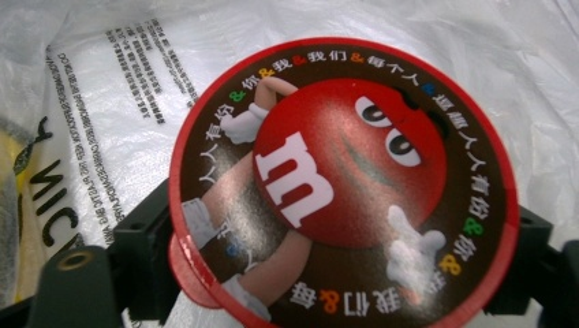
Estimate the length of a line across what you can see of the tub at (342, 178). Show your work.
Real size ≈ 5.9 cm
Edge pixels: (170, 182), (514, 182)
Size in pixels = 514 − 170 = 344 px
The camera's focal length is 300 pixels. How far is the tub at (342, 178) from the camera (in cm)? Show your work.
Distance = focal length × real size ÷ size in pixels = 300 × 5.9 ÷ 344 = 5.1 cm
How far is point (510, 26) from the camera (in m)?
0.177
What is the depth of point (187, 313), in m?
0.108
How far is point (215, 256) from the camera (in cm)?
4.4
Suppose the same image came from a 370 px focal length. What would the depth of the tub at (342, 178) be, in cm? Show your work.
Distance = focal length × real size ÷ size in pixels = 370 × 5.9 ÷ 344 = 6.3 cm
